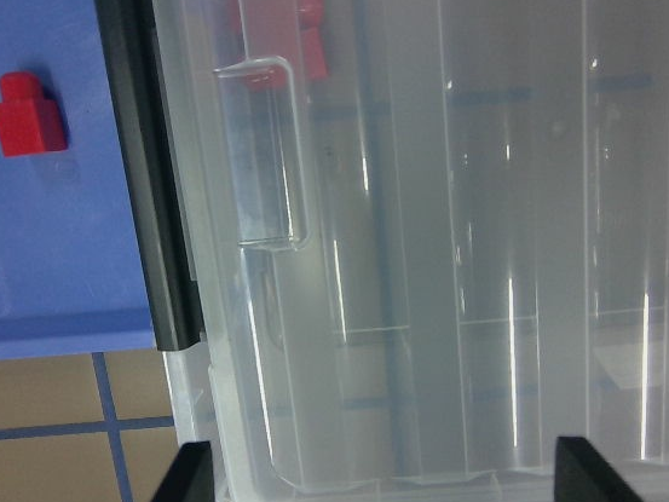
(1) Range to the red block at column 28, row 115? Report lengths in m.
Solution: 0.392 m
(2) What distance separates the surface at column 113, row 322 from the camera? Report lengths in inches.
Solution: 17.3 in
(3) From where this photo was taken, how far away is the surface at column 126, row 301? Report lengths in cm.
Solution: 44.8 cm
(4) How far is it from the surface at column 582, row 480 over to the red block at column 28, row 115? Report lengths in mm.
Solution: 406 mm
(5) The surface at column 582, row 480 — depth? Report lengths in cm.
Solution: 12.8 cm
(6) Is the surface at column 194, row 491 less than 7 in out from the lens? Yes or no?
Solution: yes
